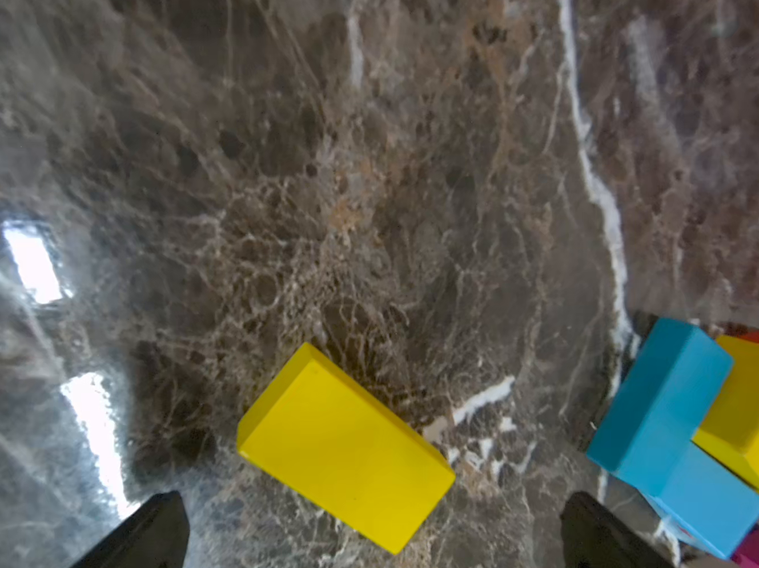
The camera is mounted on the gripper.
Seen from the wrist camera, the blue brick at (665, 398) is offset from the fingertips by 4.3 inches right.
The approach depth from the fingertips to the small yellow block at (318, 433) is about 0.6 inches.
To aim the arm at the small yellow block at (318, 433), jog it 0.5 inches left and 0.4 inches up.
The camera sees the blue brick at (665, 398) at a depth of 5.6 inches.
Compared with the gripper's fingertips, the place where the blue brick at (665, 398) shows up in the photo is higher.
